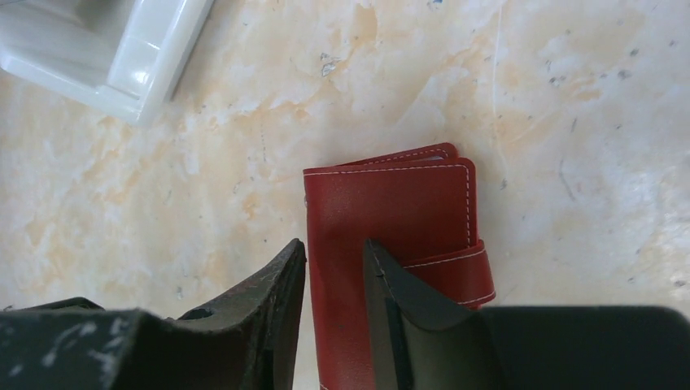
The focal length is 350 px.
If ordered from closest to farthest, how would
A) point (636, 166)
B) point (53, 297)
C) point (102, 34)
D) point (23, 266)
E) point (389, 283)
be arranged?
point (389, 283)
point (636, 166)
point (102, 34)
point (53, 297)
point (23, 266)

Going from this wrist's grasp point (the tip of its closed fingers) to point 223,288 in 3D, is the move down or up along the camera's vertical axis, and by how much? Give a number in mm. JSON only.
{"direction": "down", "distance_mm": 35}

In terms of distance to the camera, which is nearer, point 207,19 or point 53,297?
point 207,19

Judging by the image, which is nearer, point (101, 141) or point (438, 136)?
point (438, 136)

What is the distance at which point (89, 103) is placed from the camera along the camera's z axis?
0.613ft

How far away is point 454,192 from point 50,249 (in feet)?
1.157

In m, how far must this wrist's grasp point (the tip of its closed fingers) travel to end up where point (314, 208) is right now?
0.018

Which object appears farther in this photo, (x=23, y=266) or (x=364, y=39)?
(x=23, y=266)

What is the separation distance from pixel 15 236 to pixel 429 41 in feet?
1.367

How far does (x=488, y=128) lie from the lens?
0.471 feet

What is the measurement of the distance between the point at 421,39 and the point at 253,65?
0.097m

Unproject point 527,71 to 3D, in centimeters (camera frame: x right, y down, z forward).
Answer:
(7.1, -4.9, 13.7)

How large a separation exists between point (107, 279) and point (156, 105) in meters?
0.154

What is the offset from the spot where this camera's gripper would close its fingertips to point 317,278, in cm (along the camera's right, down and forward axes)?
(-0.8, 1.5, 0.4)

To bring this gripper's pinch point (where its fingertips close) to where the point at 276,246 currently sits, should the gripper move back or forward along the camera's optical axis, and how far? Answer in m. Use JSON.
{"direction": "forward", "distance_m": 0.044}

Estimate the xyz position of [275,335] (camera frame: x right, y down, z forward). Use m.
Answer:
(-0.017, 0.034, 0.085)

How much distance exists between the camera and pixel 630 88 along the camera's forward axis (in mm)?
122

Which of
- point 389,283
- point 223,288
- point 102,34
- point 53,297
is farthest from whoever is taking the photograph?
point 53,297

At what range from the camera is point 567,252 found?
131 mm

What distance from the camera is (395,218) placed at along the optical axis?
5.57 inches

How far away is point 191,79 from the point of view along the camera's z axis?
0.224m

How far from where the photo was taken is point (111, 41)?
26.0cm

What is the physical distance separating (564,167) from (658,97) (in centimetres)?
3.6

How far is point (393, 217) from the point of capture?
142 mm

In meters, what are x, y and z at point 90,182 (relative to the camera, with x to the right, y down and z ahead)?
(-0.204, -0.012, 0.279)

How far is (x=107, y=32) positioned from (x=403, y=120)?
24.8cm

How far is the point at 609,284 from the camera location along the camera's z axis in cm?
12.5
